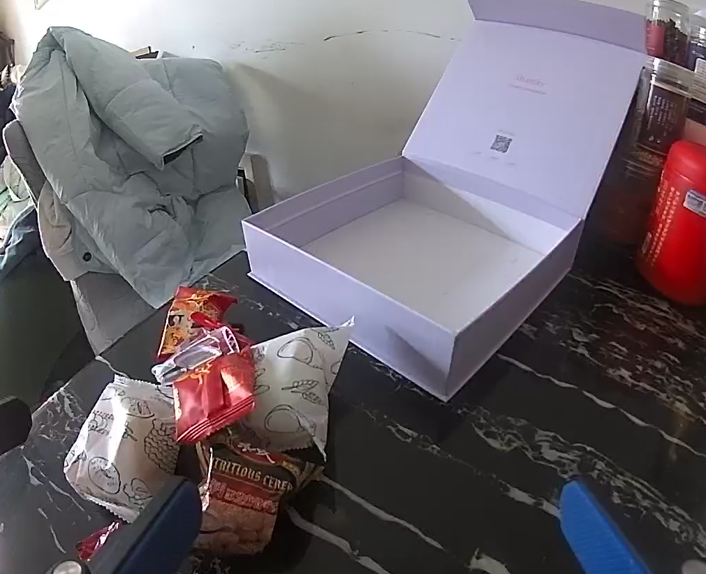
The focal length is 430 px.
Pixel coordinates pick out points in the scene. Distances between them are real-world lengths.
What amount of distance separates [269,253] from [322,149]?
22.19 inches

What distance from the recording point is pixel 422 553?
0.624ft

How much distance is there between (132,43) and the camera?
104.9 cm

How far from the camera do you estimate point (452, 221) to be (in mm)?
468

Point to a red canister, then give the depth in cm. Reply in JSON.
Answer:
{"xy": [699, 221], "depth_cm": 29.8}

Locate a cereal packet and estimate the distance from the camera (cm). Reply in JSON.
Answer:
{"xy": [252, 493], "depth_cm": 17.8}

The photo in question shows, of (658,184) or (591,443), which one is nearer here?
(591,443)

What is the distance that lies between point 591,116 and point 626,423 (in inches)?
11.94

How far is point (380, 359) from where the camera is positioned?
12.02 inches

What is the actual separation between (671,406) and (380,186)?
0.37m

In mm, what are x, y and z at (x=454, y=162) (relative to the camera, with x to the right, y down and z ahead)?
(108, -139, 448)

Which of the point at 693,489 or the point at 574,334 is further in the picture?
the point at 574,334

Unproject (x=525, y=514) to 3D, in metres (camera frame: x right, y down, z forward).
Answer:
(0.097, 0.125, 0.202)

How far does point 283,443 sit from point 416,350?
103 millimetres

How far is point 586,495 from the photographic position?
0.08 meters

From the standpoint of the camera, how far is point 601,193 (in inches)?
15.95

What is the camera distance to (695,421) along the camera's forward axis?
0.779 ft

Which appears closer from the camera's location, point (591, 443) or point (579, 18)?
point (591, 443)

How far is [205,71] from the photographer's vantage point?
848 mm
